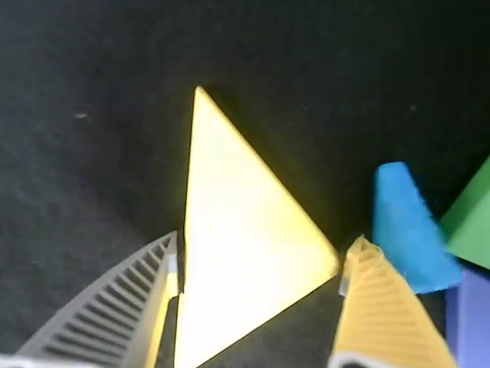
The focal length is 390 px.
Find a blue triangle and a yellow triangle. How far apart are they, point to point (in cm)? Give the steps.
Blue triangle: pixel (406, 231), depth ≈ 10.8 cm
Yellow triangle: pixel (259, 253), depth ≈ 11.2 cm
Gap across the image ≈ 4.0 cm
Depth gap = 11.2 − 10.8 = 0.4 cm
Straight-line distance = √(gap across the image² + depth gap²) = √(4.0² + 0.4²) = 4.0 cm
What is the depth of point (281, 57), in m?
0.094
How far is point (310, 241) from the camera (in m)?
0.111
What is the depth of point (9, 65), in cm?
8.7
